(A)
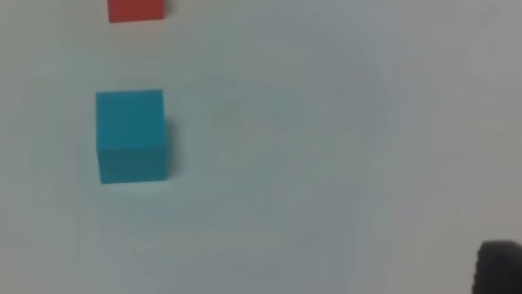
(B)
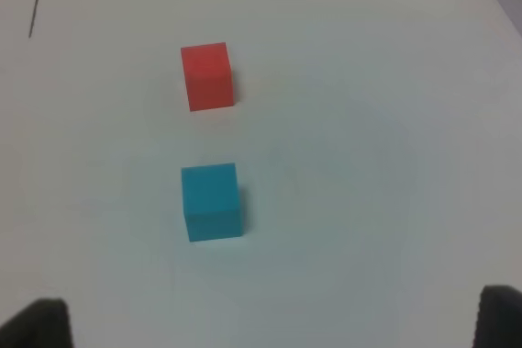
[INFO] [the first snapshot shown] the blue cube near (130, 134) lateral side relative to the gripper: left
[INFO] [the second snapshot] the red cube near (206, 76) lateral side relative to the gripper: left
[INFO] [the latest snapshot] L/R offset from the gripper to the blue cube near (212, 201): left: 0.021 meters
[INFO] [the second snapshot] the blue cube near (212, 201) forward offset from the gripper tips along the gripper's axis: 0.262 meters
